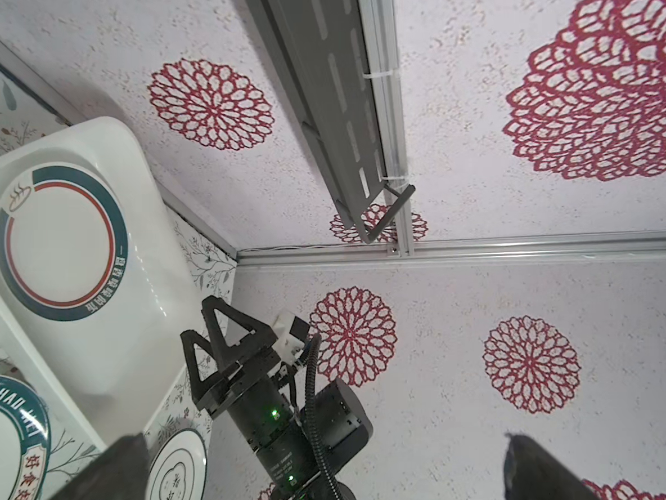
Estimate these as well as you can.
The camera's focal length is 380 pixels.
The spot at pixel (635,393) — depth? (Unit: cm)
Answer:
about 69.0 cm
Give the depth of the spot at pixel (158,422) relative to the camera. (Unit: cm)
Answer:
about 61.3 cm
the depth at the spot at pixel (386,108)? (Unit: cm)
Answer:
about 44.0 cm
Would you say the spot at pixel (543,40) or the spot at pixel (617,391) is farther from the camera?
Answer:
the spot at pixel (617,391)
